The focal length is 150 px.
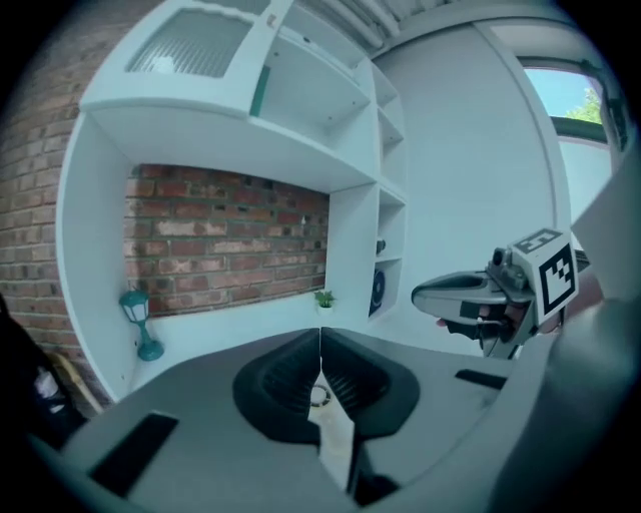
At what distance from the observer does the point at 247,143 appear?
0.893 feet

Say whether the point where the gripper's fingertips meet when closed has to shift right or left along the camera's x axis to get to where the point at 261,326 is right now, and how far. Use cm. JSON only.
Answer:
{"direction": "left", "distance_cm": 21.8}

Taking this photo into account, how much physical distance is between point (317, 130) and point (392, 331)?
1118 millimetres

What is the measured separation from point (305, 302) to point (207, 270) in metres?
0.40

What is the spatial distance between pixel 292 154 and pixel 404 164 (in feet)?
2.01

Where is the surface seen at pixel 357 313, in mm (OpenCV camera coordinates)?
(147, 228, 561)

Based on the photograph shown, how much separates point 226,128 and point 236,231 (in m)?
0.36

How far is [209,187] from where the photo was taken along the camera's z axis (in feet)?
1.41

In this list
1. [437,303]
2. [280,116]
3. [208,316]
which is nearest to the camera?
[437,303]

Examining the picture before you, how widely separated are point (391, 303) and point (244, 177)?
0.87 metres

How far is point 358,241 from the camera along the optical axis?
1.795 feet

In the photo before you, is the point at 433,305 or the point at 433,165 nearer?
the point at 433,305

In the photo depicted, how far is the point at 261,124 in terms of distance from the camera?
219 mm

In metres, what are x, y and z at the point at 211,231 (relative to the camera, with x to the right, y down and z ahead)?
(-0.370, -0.079, 0.459)

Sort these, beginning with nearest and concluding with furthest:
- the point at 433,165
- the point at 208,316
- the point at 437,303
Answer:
the point at 437,303
the point at 208,316
the point at 433,165

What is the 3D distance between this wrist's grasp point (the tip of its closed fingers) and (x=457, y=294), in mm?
138

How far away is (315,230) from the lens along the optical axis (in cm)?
74.7

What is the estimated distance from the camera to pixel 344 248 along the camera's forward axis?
23.66 inches

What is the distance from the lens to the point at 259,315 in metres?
0.51

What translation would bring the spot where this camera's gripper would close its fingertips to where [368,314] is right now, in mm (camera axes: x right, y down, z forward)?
(173, 167, 418)

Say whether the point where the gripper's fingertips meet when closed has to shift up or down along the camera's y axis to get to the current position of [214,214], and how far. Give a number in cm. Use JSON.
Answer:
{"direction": "up", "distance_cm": 19.2}

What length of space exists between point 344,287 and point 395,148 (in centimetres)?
74.8

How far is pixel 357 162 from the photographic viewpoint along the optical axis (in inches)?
19.85

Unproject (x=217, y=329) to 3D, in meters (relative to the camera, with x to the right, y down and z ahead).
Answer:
(-0.337, 0.248, 0.421)

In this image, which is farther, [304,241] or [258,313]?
[304,241]

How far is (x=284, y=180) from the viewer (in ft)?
1.69

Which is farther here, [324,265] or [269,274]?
[324,265]
